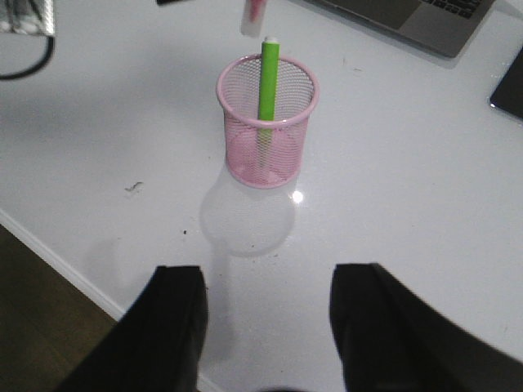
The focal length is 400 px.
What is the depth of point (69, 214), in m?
0.39
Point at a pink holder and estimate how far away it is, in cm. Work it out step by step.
Position in the image: (264, 150)
Edges: (225, 121), (307, 121)
Apparent size = 307 - 225 = 82 px
Real size ≈ 7.1 cm
Distance = focal length × real size / apparent size = 400 × 7.1 / 82 = 34.6 cm
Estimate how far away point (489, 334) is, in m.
0.34
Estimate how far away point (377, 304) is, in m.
0.10
